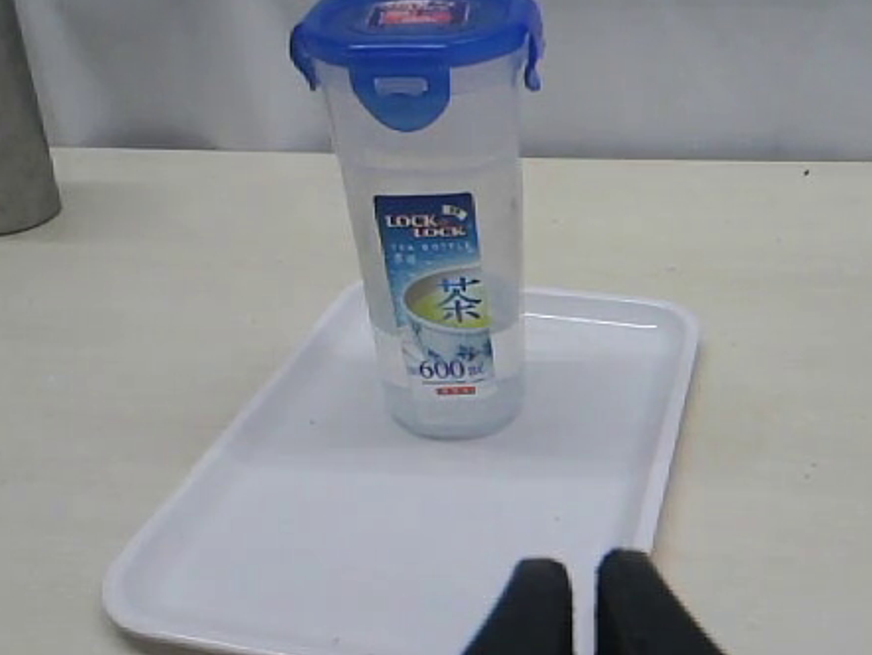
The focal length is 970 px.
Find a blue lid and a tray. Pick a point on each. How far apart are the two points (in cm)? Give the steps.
Blue lid: pixel (381, 32), depth ≈ 32.9 cm
Tray: pixel (330, 541), depth ≈ 39.8 cm
Difference across the image ≈ 18.5 cm
Depth difference = 39.8 − 32.9 = 6.9 cm
Total distance = √(difference across the image² + depth difference²) = √(18.5² + 6.9²) = 19.7 cm
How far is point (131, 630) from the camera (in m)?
0.349
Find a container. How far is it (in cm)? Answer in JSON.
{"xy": [421, 68], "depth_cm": 32.2}
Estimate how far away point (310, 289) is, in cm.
57.2
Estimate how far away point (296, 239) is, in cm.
62.6
